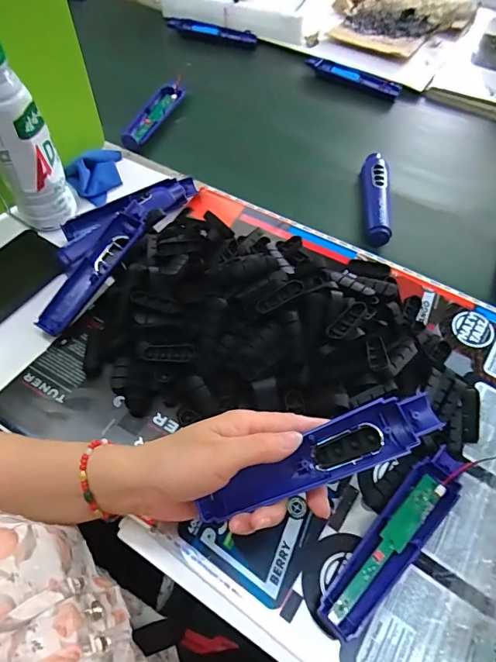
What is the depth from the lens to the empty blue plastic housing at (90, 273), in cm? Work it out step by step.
Edges: (136, 215), (44, 332)
True size across the line of sight: about 16.1 cm
Apparent size = sqrt((136 - 44)^2 + (332 - 215)^2) = 149 px
Focal length: about 430 px
Depth = focal length * true size / apparent size = 430 * 16.1 / 149 = 46.5 cm
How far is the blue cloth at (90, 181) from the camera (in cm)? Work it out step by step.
Edges: (96, 149), (96, 206)
True size across the line of sight: about 7.5 cm
Apparent size = 206 - 149 = 57 px
Depth = focal length * true size / apparent size = 430 * 7.5 / 57 = 56.6 cm
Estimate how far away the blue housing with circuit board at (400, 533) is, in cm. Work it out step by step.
Edges: (454, 459), (328, 630)
True size across the line of sight: about 16.8 cm
Apparent size = sqrt((454 - 328)^2 + (630 - 459)^2) = 212 px
Depth = focal length * true size / apparent size = 430 * 16.8 / 212 = 34.1 cm
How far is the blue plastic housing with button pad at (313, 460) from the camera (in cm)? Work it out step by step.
Edges: (197, 510), (432, 410)
True size across the line of sight: about 17.8 cm
Apparent size = sqrt((432 - 197)^2 + (510 - 410)^2) = 255 px
Depth = focal length * true size / apparent size = 430 * 17.8 / 255 = 30.0 cm
